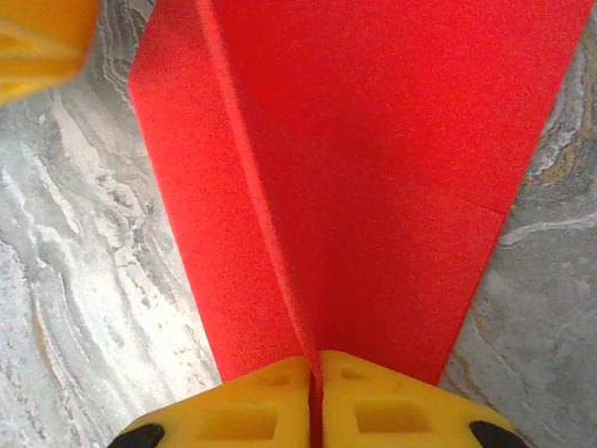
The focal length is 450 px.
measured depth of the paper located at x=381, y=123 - 9.2cm
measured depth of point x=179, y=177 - 10.9cm
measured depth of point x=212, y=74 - 10.6cm
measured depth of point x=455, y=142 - 8.8cm
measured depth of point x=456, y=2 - 8.7cm
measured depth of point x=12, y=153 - 12.8cm
